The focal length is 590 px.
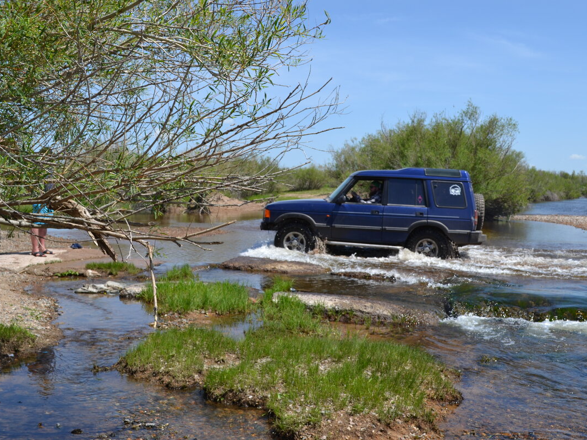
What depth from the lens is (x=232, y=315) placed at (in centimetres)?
891

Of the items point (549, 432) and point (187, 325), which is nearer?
point (549, 432)

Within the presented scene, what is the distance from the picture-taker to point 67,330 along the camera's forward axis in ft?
25.8

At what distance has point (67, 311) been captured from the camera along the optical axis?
8.93 meters

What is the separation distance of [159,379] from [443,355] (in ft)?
11.3

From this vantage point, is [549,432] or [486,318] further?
[486,318]

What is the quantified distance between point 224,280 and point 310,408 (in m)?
6.83

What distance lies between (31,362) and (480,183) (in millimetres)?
25145

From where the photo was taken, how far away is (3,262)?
12627 mm

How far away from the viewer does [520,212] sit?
125 feet

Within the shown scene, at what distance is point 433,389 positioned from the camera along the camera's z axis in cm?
584

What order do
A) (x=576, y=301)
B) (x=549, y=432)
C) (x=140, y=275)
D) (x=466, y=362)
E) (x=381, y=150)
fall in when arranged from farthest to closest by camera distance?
(x=381, y=150), (x=140, y=275), (x=576, y=301), (x=466, y=362), (x=549, y=432)

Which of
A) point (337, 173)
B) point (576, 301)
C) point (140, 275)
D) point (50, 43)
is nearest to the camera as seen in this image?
point (50, 43)

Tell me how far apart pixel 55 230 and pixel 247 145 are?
66.9 feet

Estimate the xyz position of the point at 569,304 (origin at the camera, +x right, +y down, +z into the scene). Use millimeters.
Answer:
(4499, 1376, 9556)

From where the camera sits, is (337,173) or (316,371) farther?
(337,173)

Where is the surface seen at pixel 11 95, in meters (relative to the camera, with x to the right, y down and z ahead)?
(-1.89, -0.83, 4.01)

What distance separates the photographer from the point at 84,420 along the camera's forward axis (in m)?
5.09

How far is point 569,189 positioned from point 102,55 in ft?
222

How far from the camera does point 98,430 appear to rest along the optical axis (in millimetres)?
4895

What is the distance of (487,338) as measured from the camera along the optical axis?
8068mm

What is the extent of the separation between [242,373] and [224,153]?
2.47 metres

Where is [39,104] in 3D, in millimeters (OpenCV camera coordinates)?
(-1771, -803, 4160)
